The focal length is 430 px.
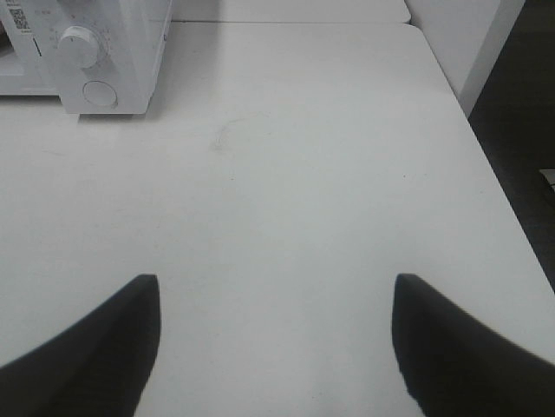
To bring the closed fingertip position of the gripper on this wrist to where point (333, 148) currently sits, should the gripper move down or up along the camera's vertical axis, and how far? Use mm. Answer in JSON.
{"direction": "up", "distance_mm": 83}

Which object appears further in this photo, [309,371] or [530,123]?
[530,123]

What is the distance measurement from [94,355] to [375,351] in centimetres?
31.6

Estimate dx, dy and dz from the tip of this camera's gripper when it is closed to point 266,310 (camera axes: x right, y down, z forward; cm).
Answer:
(-1.0, 7.1, 25.4)

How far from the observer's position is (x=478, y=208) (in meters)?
0.456

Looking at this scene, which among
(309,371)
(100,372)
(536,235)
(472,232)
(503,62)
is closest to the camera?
(100,372)

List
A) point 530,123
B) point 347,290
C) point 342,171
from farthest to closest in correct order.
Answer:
1. point 530,123
2. point 342,171
3. point 347,290

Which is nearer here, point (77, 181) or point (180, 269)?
point (180, 269)

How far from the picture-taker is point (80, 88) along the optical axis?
1.574 feet

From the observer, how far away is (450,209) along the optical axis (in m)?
0.453

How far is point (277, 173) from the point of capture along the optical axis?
0.480 m

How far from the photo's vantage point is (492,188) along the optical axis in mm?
475

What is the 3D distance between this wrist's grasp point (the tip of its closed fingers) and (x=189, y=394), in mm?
252

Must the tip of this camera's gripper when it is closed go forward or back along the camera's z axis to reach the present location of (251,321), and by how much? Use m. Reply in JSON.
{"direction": "forward", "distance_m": 0.248}

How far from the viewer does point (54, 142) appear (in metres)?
0.503

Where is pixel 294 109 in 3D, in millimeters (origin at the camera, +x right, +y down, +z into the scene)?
(21, -105, 552)

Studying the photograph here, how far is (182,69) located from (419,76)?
1.078ft

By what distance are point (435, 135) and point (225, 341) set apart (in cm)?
34.9

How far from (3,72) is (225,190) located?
267 mm

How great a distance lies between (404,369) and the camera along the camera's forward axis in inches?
4.45

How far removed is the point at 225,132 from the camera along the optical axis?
20.48 inches

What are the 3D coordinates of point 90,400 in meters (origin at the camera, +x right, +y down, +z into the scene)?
(-0.032, 0.036, 0.076)

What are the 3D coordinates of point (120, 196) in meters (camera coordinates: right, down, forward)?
(-0.163, 0.005, 0.453)

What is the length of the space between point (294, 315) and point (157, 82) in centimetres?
37.2

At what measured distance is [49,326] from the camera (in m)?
0.363

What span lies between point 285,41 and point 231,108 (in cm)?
17.5

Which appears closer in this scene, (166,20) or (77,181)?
(77,181)
